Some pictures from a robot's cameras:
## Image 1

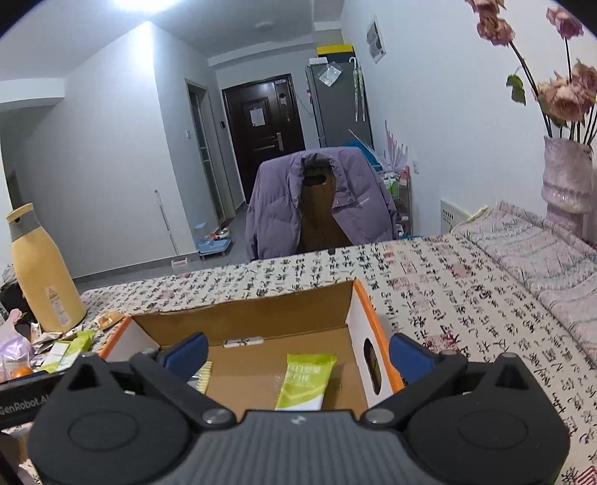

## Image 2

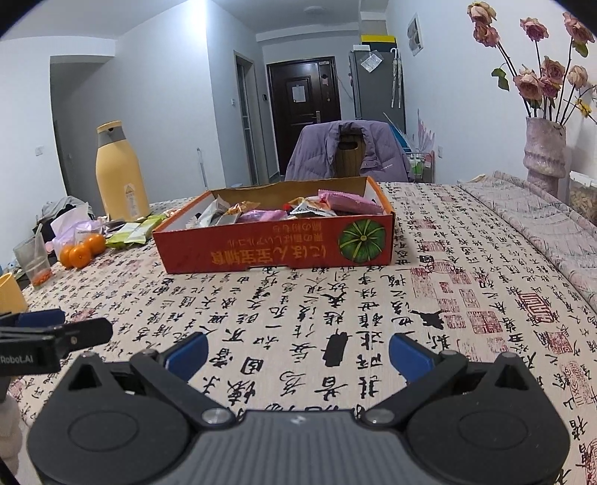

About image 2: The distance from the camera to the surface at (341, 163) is 125.2 cm.
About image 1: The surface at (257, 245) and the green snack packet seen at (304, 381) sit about 94.4 cm from each other.
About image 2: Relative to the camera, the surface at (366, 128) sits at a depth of 113.7 cm.
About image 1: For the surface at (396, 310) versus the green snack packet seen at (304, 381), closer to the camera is the green snack packet seen at (304, 381).
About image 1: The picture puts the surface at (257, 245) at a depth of 116.8 cm.
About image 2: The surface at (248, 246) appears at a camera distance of 34.9 cm.
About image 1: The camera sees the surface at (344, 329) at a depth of 36.0 cm.
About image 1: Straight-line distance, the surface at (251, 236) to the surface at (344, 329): 90.1 cm.
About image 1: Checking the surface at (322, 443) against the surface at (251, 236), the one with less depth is the surface at (322, 443).
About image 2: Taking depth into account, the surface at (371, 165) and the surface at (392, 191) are 62.1 cm apart.
